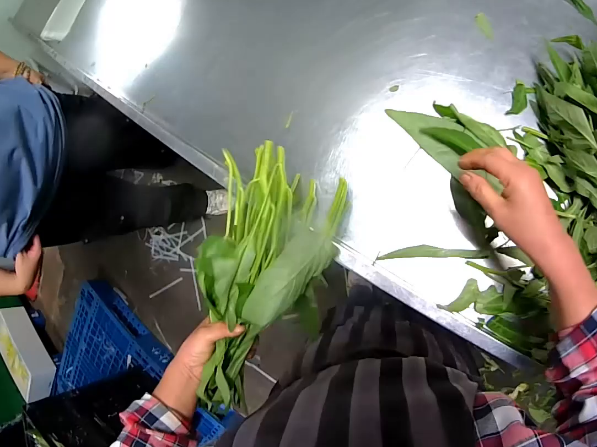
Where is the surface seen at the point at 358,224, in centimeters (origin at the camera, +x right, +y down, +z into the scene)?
(8.4, 0.2, 46.9)

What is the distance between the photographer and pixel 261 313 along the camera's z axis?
1.241 ft

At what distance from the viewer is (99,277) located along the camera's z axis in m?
1.643

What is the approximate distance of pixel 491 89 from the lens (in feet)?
1.347

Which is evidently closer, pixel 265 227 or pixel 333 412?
pixel 333 412

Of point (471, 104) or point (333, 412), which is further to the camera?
point (471, 104)

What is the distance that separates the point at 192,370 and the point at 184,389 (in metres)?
0.028

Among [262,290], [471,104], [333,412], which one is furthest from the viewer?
[471,104]

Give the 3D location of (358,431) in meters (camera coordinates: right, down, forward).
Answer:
(0.038, 0.145, 0.201)

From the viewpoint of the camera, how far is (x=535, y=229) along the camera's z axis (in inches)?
9.89

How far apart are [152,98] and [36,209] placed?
0.340 m

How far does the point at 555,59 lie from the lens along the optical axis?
0.342 meters

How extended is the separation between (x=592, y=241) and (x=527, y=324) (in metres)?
0.164

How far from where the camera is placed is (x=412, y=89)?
0.443 m

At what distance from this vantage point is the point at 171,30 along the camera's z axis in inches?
23.53

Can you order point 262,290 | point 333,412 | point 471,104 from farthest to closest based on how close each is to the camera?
point 471,104 > point 262,290 > point 333,412

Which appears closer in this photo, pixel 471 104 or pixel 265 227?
pixel 265 227

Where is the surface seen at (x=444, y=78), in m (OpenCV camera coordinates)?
(0.212, -0.211, 0.430)

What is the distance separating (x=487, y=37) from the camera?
414 mm

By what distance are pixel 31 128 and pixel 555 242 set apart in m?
0.858

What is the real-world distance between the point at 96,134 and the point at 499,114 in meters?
0.885

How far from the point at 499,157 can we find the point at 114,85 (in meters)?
0.751

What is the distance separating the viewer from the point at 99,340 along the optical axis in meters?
1.489
